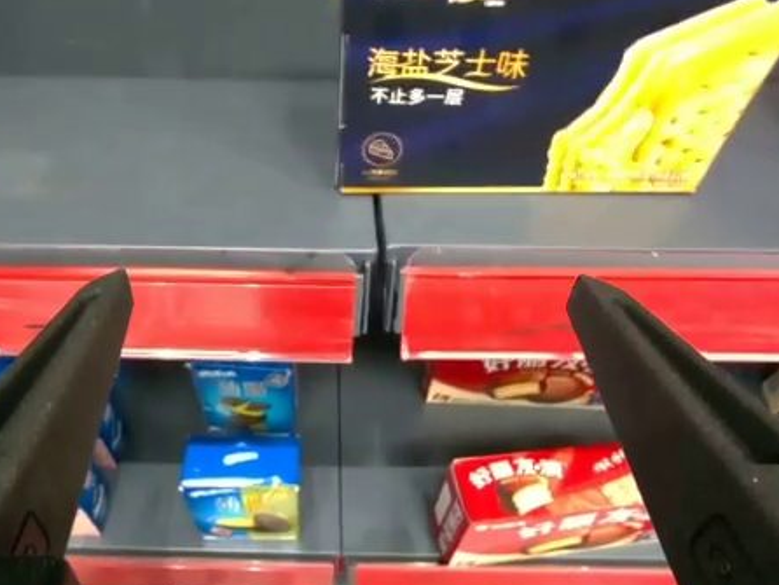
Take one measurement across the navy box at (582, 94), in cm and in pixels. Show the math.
True size ≈ 15.6 cm
Endpoints: (339, 94), (757, 94)
Size in pixels = 757 − 339 = 418 px
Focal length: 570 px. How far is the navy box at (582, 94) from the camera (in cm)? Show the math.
Distance = focal length × true size / size in pixels = 570 × 15.6 / 418 = 21.3 cm
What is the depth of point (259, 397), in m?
0.560
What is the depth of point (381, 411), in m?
0.656
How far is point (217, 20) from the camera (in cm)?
34.3
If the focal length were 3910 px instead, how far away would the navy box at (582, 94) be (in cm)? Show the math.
Distance = focal length × true size / size in pixels = 3910 × 15.6 / 418 = 145.9 cm
